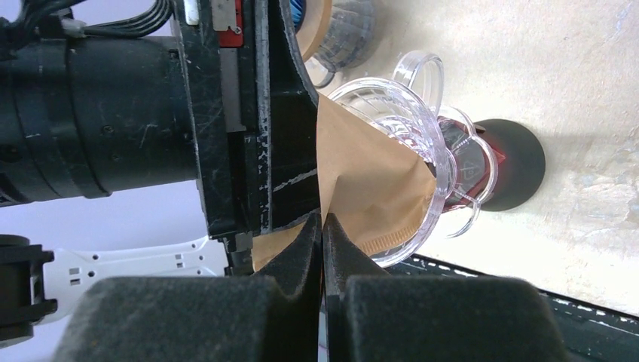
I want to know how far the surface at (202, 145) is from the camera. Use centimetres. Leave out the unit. 10.8
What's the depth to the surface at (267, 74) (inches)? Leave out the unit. 4.4
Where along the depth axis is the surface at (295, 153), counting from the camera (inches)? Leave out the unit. 5.7
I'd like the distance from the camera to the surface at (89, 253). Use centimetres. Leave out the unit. 34.2
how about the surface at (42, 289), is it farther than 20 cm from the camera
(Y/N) Y.
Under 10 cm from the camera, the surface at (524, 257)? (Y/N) N.
